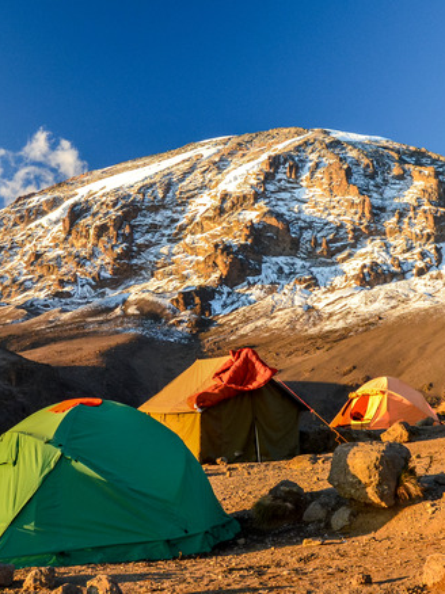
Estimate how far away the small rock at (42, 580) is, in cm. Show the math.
Endpoints: (23, 582), (57, 579)
True size ≈ 33.8 cm
Size in the image = √((57 - 23)² + (582 - 579)²) = 34 px
Focal length ≈ 520 px
Depth = focal length · true size / size in the image = 520 · 33.8 / 34 = 516.9 cm
